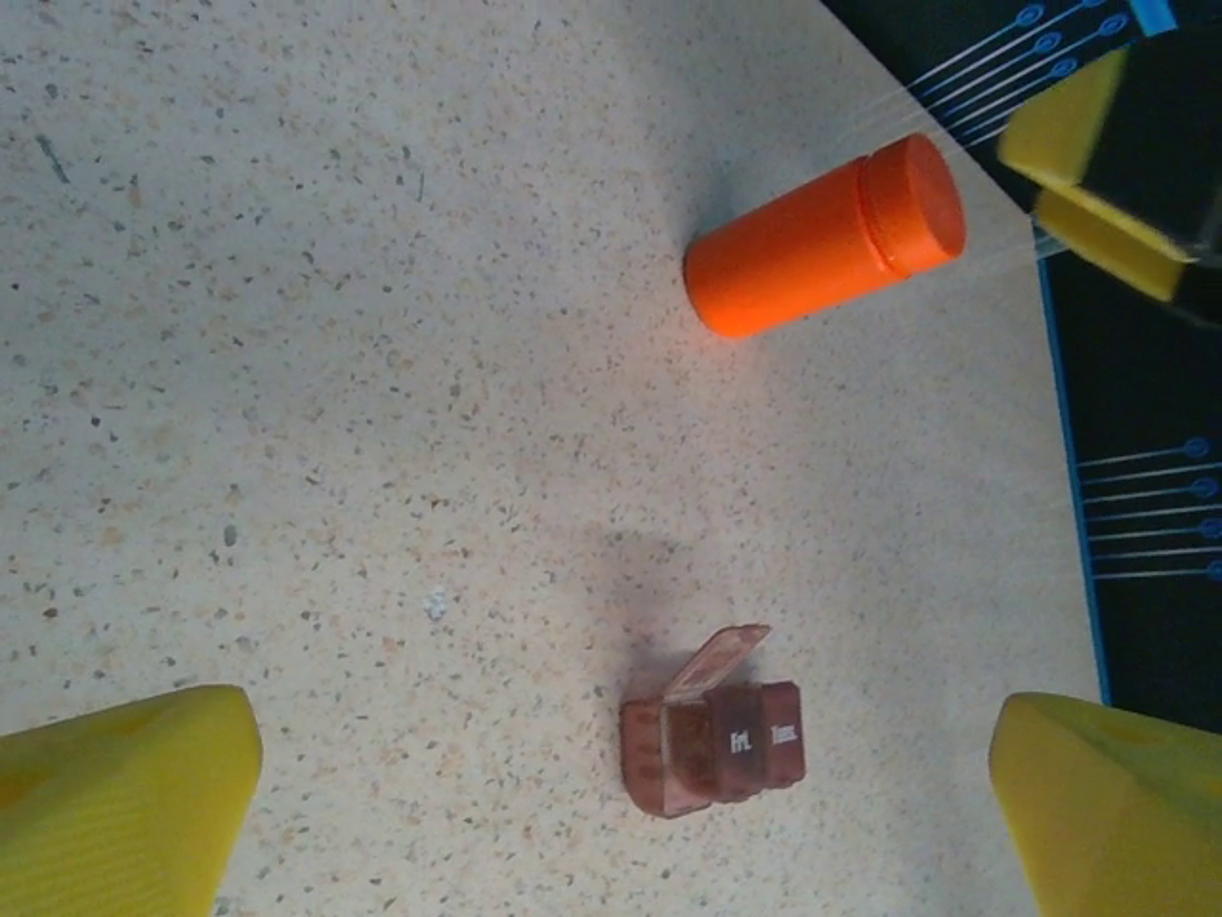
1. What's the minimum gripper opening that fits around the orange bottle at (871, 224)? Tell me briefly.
2 inches or so.
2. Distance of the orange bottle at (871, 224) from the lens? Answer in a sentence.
That's 11 inches.
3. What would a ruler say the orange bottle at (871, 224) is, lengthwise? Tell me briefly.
Probably 5 inches.
